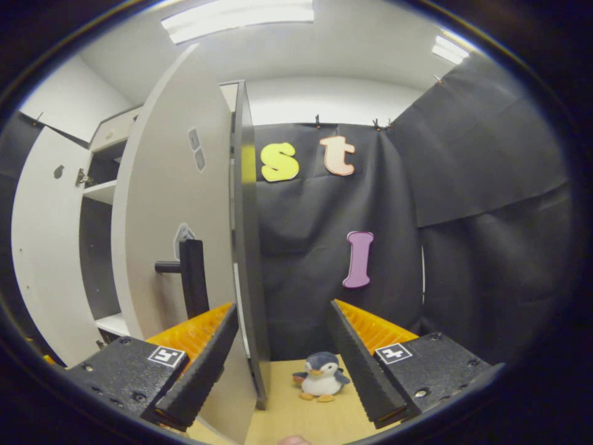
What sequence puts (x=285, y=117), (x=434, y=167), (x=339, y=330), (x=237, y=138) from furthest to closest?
(x=285, y=117) > (x=434, y=167) > (x=237, y=138) > (x=339, y=330)

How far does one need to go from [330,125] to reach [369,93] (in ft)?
2.187

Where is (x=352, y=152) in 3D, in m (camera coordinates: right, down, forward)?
(0.312, -0.431, 0.992)

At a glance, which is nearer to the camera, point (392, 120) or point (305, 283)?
point (305, 283)

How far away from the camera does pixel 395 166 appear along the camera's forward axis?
95.0 centimetres

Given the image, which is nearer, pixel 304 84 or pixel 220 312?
pixel 220 312

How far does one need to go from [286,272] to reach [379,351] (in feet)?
2.709

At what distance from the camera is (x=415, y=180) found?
897mm

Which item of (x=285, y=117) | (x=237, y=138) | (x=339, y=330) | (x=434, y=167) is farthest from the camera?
(x=285, y=117)

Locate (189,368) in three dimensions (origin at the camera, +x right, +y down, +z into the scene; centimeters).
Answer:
(-4.5, 7.4, 5.5)

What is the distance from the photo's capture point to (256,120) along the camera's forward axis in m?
1.043

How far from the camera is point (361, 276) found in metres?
0.879

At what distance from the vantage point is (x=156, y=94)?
0.397 feet

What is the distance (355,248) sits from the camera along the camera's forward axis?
895 mm

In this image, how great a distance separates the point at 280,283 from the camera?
33.85 inches

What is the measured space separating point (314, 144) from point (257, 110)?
18.88 inches

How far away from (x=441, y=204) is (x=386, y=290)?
0.547 meters

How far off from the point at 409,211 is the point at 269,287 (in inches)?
32.52

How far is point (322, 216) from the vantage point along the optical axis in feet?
2.991

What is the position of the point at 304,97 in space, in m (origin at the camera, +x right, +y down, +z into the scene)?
(0.083, -0.965, 1.109)

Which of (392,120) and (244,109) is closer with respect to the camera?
(244,109)

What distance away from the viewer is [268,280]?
2.820 ft

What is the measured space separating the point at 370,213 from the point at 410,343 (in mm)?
913
